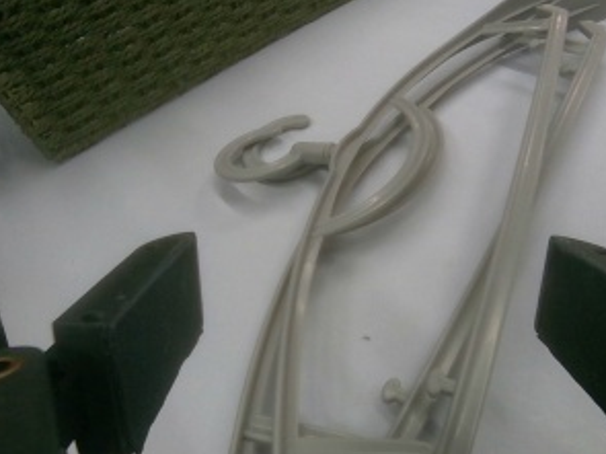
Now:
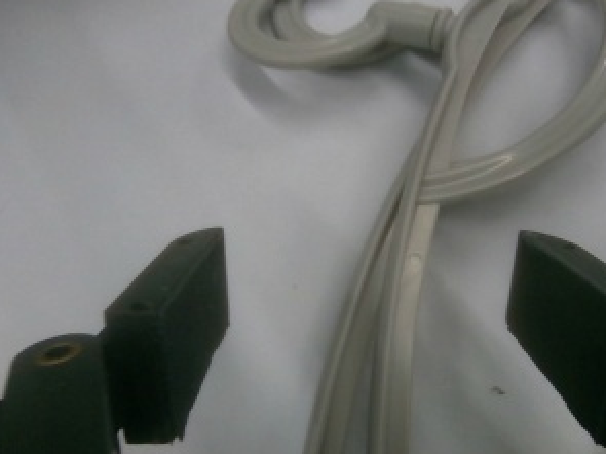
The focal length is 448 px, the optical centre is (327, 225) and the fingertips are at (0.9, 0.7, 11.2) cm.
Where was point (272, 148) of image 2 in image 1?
[239, 228]
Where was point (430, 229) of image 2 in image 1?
[318, 247]
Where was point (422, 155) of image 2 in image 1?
[314, 211]
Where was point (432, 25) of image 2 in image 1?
[323, 150]
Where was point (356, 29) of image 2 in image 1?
[285, 157]
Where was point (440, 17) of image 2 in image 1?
[327, 146]
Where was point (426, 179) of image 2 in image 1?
[316, 225]
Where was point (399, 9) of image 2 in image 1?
[307, 145]
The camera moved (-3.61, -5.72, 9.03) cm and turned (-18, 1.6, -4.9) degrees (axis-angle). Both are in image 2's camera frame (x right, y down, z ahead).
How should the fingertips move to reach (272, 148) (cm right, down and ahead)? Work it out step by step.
Same point in image 1: (239, 228)
Lens distortion: small
Without the rotation = (239, 228) rotated by (18, -1.6, 4.9) degrees = (227, 74)
Shift in y = 74 - 148 = -74 px
Pixels from centre = 74 - 225 = -151 px
Depth = (focal length * move down - pixels from centre * move ahead) / shift = (448 * (-5.72) - (-151) * 9.03) / (-74) = (-2562.56 - (-1363.53)) / (-74) = -1199.03 / (-74) = 16.2 cm
Right of the camera = (x - centre x) * depth / focal length = (272 - 327) * 16.2 / 448 = -2.0 cm
Down from the camera = (y - centre y) * depth / focal length = (148 - 225) * 16.2 / 448 = -2.8 cm
Offset = (right, down, depth) - fingertips = (-2.0, -2.8, 16.2) - (0.9, 0.7, 11.2) = (-2.9, -3.5, 5.0) cm
Between the fingers? no
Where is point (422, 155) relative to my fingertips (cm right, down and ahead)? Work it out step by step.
Same point in image 1: (314, 211)
Lens distortion: small
Without the rotation = (314, 211) rotated by (18, -1.6, 4.9) degrees = (308, 62)
Shift in x = 308 - 422 = -114 px
Pixels from centre = 308 - 327 = -19 px
Depth = (focal length * move right - pixels from centre * move ahead) / shift = (448 * (-3.61) - (-19) * 9.03) / (-114) = (-1617.28 - (-171.57)) / (-114) = -1445.71 / (-114) = 12.7 cm
Right of the camera = (x - centre x) * depth / focal length = (422 - 327) * 12.7 / 448 = 2.7 cm
Down from the camera = (y - centre y) * depth / focal length = (155 - 225) * 12.7 / 448 = -2.0 cm
Offset = (right, down, depth) - fingertips = (2.7, -2.0, 12.7) - (0.9, 0.7, 11.2) = (1.8, -2.7, 1.5) cm
Between the fingers? no
